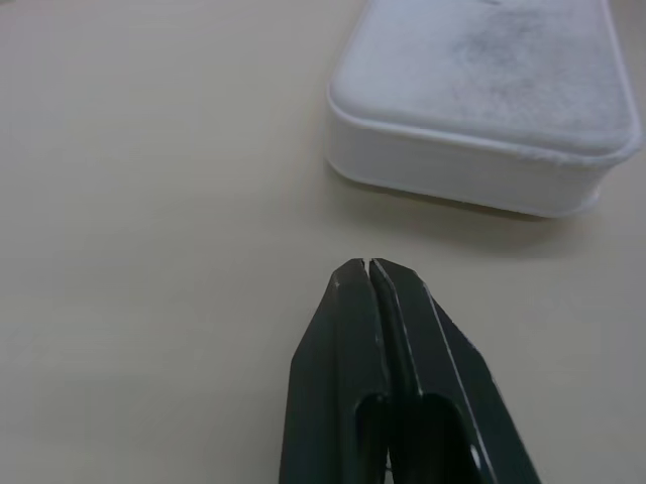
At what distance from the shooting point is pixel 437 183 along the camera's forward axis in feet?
0.387

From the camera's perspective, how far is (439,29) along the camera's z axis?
0.417 ft

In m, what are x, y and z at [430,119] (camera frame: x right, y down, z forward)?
(0.028, -0.033, 0.105)

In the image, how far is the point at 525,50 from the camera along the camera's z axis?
0.391 ft

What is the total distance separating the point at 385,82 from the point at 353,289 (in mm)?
69

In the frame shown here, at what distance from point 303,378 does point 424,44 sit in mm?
108

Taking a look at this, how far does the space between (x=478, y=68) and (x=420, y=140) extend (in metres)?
0.031

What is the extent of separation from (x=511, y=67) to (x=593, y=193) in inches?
1.70

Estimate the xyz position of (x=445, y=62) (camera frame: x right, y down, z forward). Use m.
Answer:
(0.036, -0.054, 0.117)

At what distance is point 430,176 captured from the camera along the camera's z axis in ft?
0.382

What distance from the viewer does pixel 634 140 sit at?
0.324 feet

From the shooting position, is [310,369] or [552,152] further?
[552,152]

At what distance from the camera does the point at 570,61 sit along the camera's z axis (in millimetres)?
116

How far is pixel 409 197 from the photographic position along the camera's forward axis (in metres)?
0.130

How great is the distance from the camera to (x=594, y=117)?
0.102 meters

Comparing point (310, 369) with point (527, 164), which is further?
point (527, 164)

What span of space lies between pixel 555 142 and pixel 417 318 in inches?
2.64

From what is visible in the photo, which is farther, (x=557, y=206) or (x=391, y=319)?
(x=557, y=206)

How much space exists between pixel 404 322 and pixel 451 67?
87 millimetres

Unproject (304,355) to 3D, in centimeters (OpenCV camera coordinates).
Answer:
(-0.3, 1.9, 6.6)

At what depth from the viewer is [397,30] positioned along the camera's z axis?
0.128m
